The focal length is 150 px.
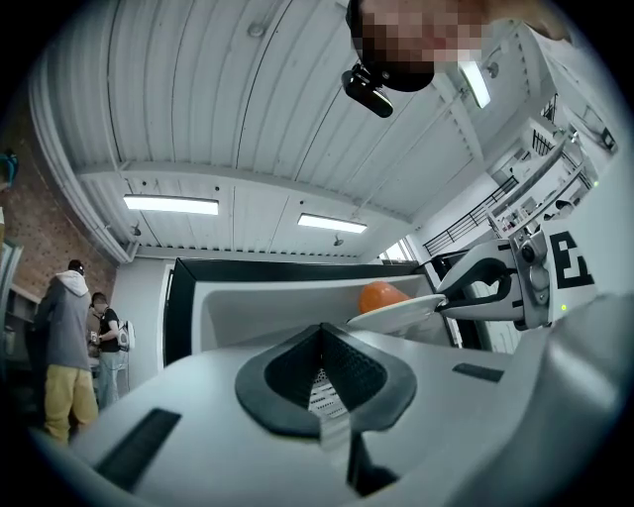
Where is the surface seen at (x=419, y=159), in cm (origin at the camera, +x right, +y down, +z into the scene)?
(151.8, -140.5, 178.6)

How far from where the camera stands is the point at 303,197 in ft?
6.284

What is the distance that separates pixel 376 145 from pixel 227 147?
1723mm

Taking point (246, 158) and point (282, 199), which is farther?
point (282, 199)

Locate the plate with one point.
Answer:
(396, 315)

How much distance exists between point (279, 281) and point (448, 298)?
0.608ft

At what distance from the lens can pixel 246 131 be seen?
1.153 metres

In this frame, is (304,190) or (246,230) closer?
(304,190)

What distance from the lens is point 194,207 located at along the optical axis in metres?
1.357

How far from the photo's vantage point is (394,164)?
1.827 meters

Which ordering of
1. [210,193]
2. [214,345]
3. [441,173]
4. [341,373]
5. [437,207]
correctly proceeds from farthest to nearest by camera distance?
1. [437,207]
2. [441,173]
3. [210,193]
4. [214,345]
5. [341,373]

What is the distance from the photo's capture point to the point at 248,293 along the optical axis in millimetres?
122

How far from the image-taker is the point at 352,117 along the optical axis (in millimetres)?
1226

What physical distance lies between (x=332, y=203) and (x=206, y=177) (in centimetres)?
163.2

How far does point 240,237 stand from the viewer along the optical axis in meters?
2.586

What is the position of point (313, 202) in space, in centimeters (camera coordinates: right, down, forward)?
(-8.0, -78.3, 224.4)

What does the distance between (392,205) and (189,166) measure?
3.195 metres

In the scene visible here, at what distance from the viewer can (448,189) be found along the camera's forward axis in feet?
7.412
